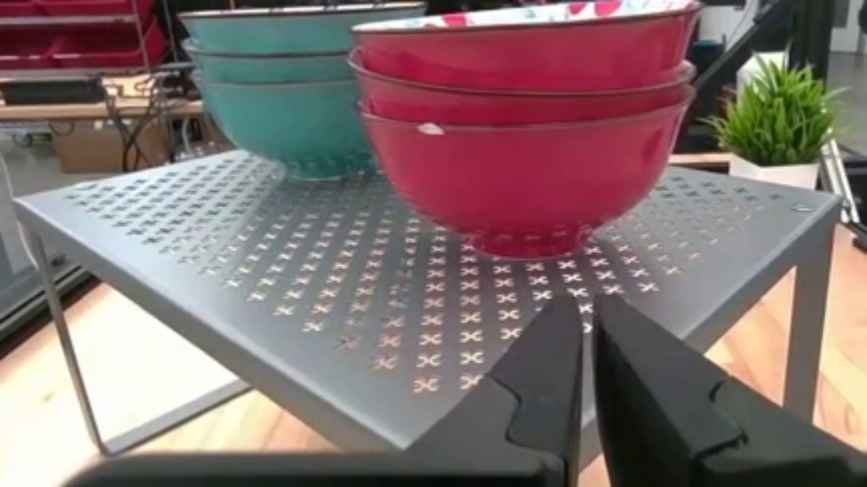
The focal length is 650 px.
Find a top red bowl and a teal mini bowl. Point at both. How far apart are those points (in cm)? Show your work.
Top red bowl: at (611, 43), depth ≈ 17.1 cm
Teal mini bowl: at (225, 67), depth ≈ 28.1 cm
Difference in the image plane ≈ 15.5 cm
Depth difference = 28.1 − 17.1 = 11.0 cm
Straight-line distance = √(difference in the image plane² + depth difference²) = √(15.5² + 11.0²) = 19.0 cm
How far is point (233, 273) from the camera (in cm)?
22.0
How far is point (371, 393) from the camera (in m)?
0.153
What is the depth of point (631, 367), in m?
0.080
